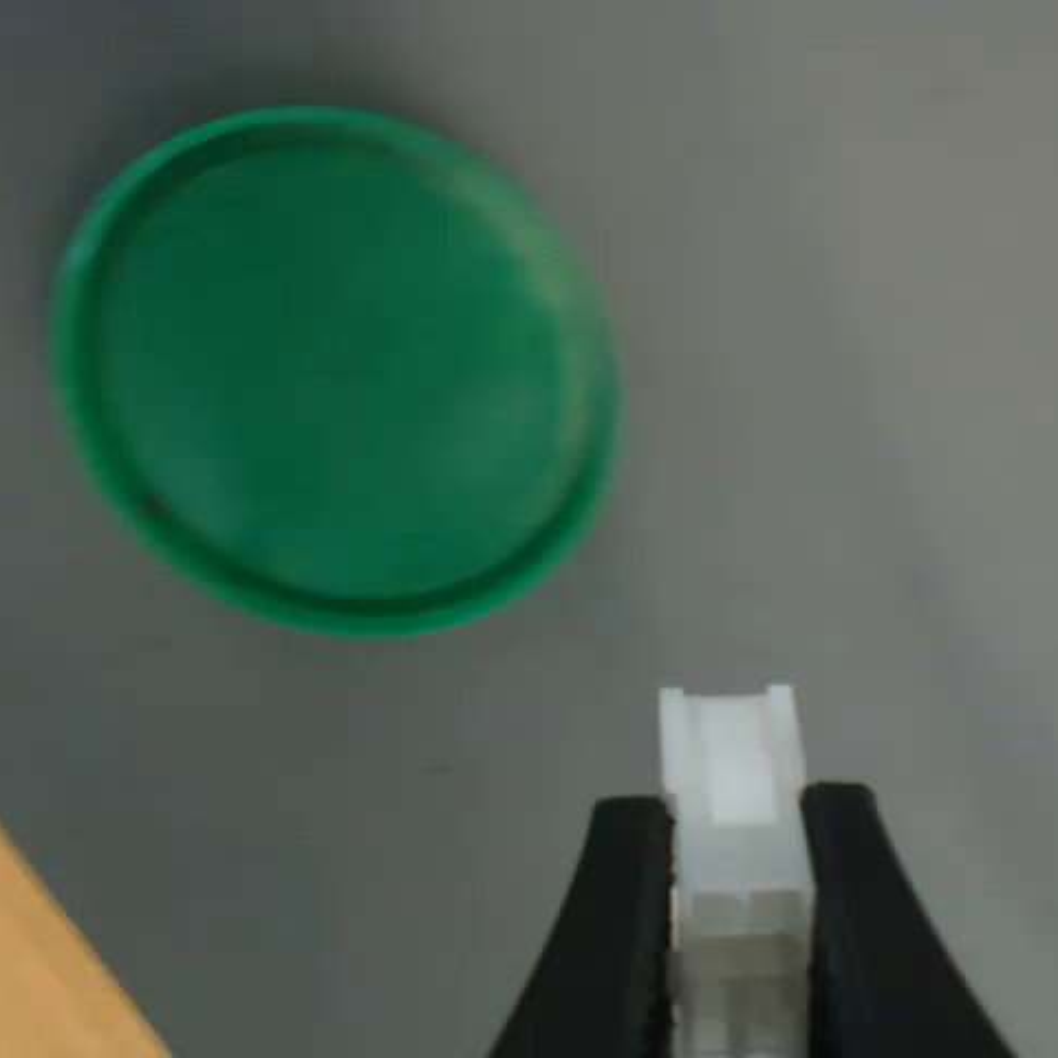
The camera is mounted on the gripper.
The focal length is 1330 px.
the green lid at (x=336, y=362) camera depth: 218 millimetres
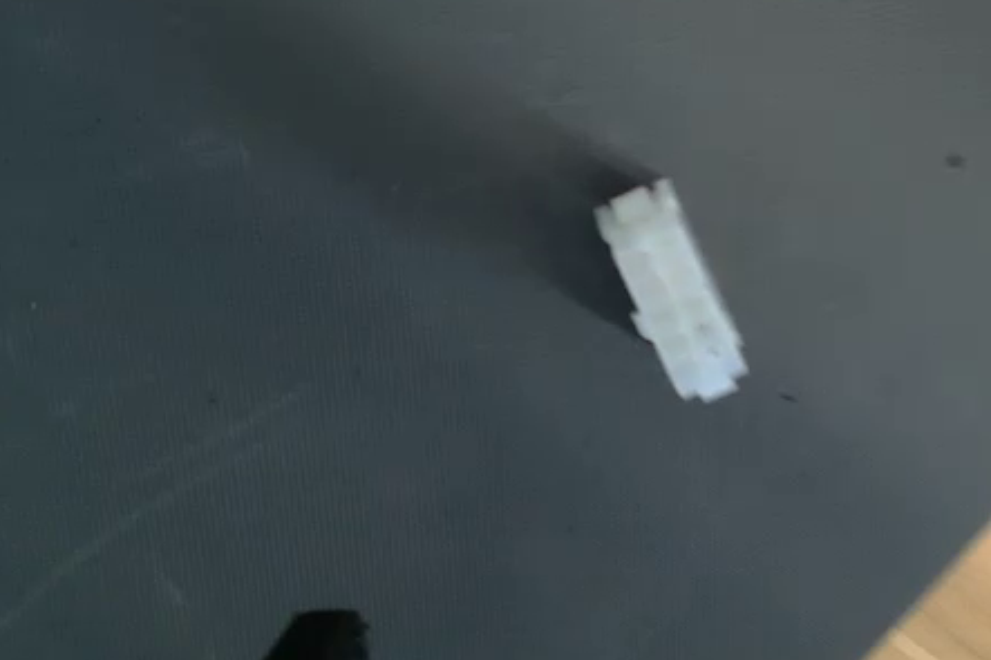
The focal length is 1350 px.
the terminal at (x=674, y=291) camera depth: 183 millimetres
